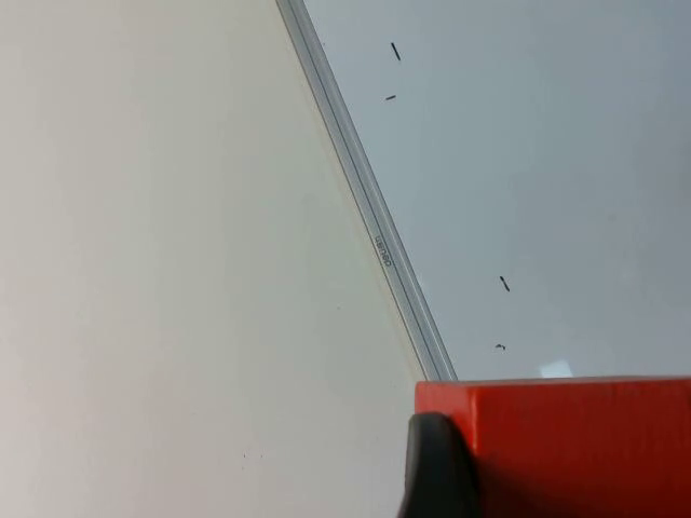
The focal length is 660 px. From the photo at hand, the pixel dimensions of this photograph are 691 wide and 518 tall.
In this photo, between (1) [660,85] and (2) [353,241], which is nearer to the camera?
(2) [353,241]

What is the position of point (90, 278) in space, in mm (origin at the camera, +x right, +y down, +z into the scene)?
(-165, 5, 424)

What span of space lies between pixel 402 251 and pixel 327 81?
0.463ft

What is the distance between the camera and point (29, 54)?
0.475 m

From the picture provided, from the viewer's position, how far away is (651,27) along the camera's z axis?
519 millimetres

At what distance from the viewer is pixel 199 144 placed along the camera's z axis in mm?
462

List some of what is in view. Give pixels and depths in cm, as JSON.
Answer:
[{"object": "red cube", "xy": [572, 444], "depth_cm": 10.9}]

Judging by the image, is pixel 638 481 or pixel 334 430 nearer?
pixel 638 481

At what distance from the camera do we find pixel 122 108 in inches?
18.37

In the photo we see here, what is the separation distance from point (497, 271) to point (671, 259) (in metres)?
0.121

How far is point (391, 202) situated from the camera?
0.452 meters

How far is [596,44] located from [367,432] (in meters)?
0.340

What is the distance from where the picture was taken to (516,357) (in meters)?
0.422

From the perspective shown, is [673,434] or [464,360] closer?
[673,434]

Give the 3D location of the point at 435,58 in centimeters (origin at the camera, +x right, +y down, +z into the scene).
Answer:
(6.4, -15.8, 49.4)

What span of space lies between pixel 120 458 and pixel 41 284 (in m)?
0.121

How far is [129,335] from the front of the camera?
0.414m

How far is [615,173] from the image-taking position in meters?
0.473
